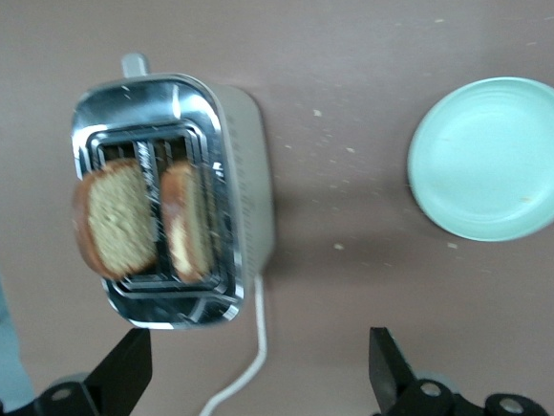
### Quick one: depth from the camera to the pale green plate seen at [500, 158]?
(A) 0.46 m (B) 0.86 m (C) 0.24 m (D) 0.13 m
A

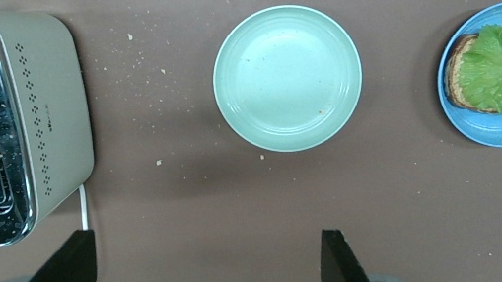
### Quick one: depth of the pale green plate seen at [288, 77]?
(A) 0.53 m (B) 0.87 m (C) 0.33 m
A

